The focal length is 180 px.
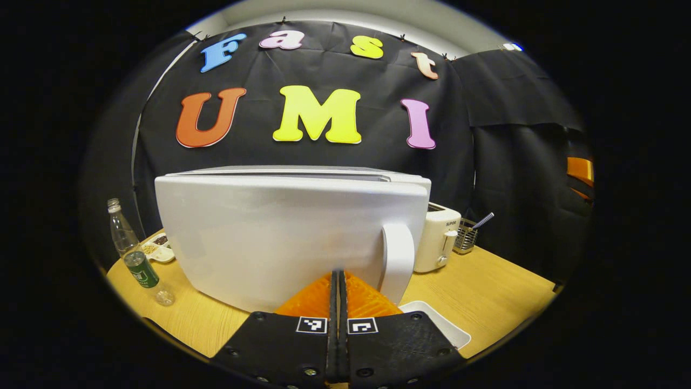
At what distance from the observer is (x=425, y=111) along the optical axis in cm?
67.5

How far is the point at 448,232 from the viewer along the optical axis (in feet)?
0.946

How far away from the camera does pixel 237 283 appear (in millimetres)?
147

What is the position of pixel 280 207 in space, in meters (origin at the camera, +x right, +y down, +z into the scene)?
(-0.049, 0.010, 0.128)

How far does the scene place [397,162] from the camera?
68.8 cm

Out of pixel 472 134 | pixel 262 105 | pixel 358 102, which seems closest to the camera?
pixel 262 105

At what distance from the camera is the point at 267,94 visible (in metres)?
0.512

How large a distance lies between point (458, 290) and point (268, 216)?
36.5 centimetres

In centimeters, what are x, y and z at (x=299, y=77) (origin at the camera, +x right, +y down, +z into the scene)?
(-18.2, -56.2, 53.6)

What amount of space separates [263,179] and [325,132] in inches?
21.82

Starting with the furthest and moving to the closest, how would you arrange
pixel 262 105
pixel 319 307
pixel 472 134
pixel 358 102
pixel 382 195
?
1. pixel 472 134
2. pixel 358 102
3. pixel 262 105
4. pixel 382 195
5. pixel 319 307

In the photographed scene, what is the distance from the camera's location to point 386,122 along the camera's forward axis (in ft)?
2.185

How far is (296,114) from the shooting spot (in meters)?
0.568

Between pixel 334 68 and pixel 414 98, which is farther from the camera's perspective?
pixel 414 98

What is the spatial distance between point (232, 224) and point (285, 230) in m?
0.052

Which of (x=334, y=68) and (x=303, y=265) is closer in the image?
(x=303, y=265)

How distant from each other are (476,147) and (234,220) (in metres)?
1.066

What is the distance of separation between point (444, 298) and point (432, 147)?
28.14 inches

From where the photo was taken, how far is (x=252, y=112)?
0.508 meters

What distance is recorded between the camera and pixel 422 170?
71.2cm

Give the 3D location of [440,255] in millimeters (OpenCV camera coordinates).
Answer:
(205, 140, 304)

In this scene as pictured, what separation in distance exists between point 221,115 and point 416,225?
2.372 feet

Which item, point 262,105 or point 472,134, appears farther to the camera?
point 472,134
